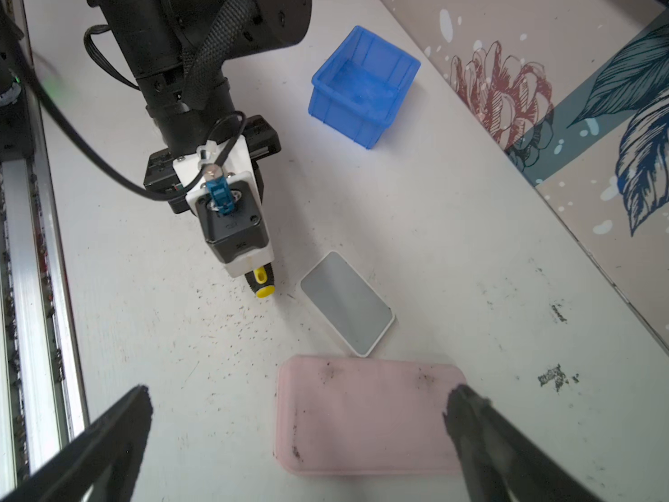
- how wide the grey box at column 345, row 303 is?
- It's about 6 cm across.
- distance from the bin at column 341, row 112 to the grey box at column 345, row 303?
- Roughly 27 cm.
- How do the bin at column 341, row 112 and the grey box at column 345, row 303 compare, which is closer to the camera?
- Closer: the grey box
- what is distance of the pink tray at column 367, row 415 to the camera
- Approximately 28 cm.
